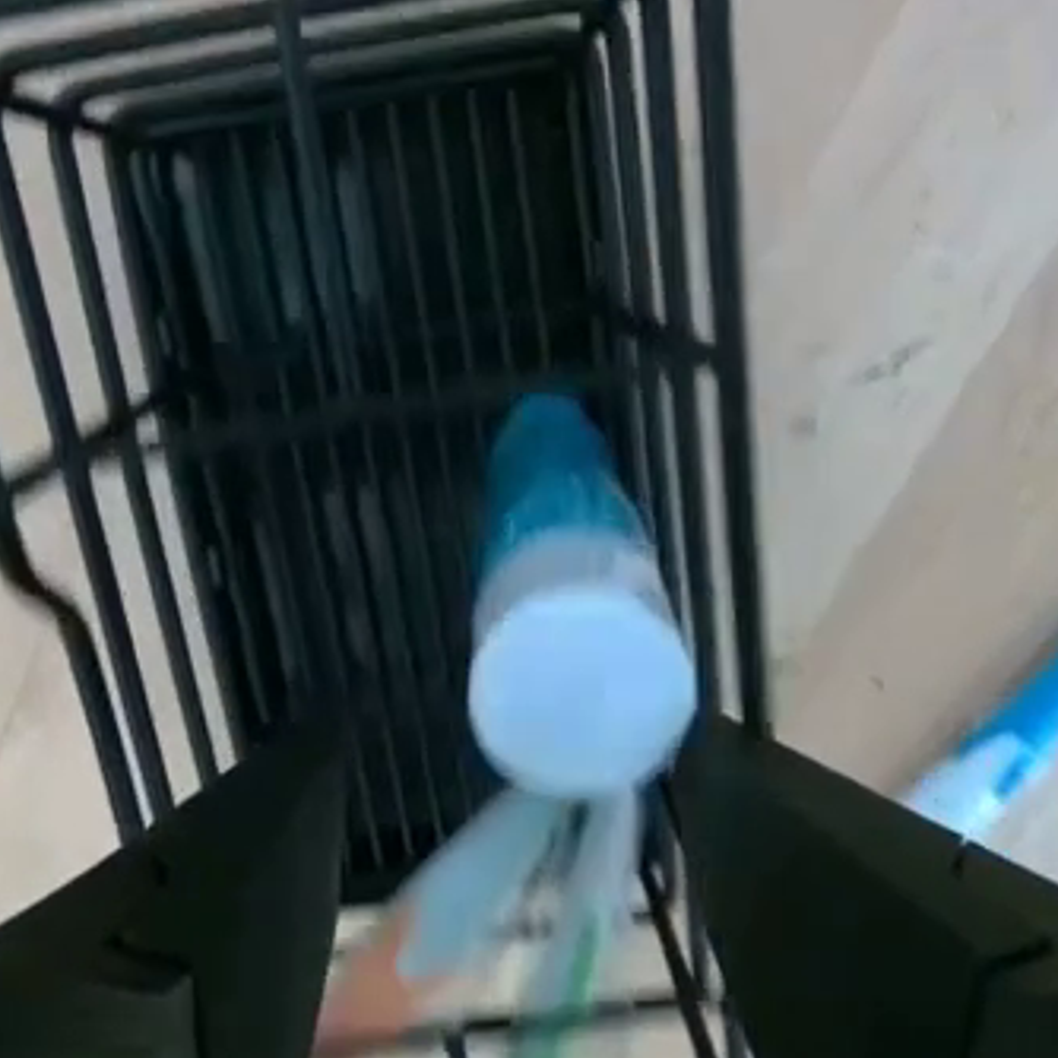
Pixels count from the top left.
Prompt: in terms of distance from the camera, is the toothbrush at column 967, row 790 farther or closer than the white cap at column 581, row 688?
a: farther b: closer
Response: a

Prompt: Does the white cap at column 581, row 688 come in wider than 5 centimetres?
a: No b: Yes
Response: a

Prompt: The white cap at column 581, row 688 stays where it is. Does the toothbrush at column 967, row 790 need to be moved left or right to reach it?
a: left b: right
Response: a

